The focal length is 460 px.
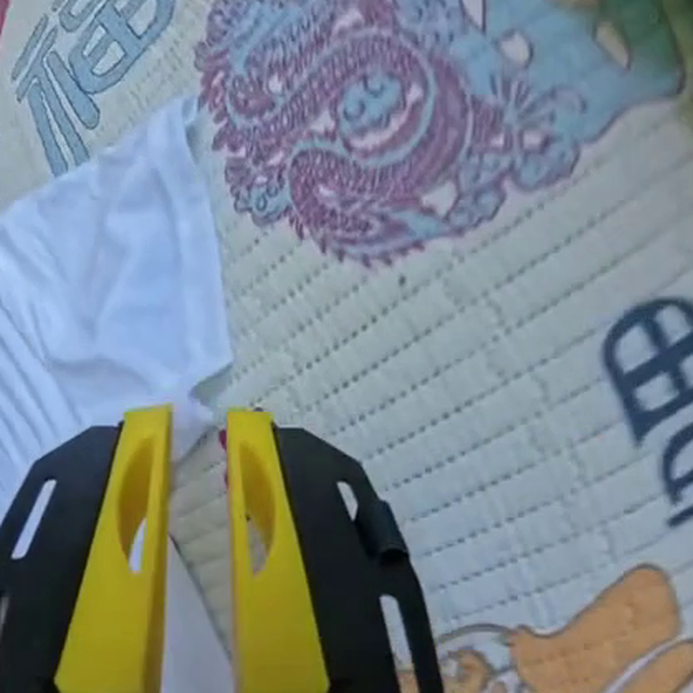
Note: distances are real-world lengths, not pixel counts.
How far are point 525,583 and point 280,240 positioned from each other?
13.9 centimetres

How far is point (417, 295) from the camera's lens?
147mm

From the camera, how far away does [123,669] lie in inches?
1.91

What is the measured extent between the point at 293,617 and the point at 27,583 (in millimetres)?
44

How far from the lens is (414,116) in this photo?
0.146 metres

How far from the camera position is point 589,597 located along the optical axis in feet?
0.406

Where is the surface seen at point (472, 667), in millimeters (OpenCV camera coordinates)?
(50, 105, 137)

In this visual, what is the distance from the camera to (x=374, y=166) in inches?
5.96

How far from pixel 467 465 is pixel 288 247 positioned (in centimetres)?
9.4

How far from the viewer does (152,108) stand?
0.190m

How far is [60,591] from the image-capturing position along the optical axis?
0.056 metres

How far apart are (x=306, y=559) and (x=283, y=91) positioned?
159 mm

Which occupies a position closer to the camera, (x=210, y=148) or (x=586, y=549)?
(x=586, y=549)

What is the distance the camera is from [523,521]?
133 millimetres

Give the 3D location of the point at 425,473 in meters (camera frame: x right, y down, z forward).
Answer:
(0.026, 0.039, 0.146)

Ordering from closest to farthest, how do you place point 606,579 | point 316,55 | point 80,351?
point 606,579
point 316,55
point 80,351

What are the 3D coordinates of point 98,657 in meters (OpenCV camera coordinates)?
(-0.033, 0.044, 0.049)

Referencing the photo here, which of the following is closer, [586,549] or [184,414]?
[586,549]

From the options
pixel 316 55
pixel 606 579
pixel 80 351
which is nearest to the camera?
pixel 606 579

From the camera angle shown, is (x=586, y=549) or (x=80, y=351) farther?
(x=80, y=351)

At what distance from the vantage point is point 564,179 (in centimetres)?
12.9

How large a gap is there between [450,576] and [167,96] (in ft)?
0.729
